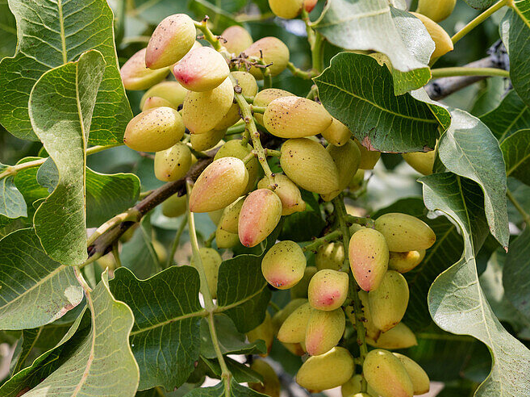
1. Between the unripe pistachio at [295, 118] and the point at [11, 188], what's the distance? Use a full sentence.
As the crow flies, the unripe pistachio at [295, 118] to the point at [11, 188] is 10.9 cm.
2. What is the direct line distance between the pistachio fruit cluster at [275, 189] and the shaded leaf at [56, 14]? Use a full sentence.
The shaded leaf at [56, 14] lies at a distance from the pistachio fruit cluster at [275, 189] of about 9.1 cm.
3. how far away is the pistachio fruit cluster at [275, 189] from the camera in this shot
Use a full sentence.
The camera sees the pistachio fruit cluster at [275, 189] at a depth of 31.0 cm.
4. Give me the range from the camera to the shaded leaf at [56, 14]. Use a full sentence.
The shaded leaf at [56, 14] appears at a camera distance of 31.8 cm.
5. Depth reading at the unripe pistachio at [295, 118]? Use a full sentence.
The image puts the unripe pistachio at [295, 118] at a depth of 30.4 cm.
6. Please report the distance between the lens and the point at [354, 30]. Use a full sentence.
The distance between the lens and the point at [354, 30] is 26.1 cm.
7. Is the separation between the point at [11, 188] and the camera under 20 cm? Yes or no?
no
